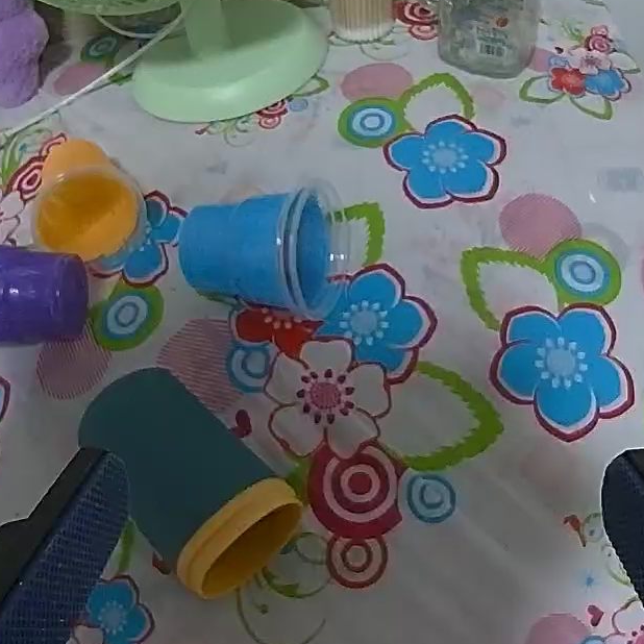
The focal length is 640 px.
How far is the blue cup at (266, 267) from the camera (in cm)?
35.7
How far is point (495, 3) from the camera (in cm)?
45.0
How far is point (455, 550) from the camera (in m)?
0.294
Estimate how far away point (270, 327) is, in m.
0.382
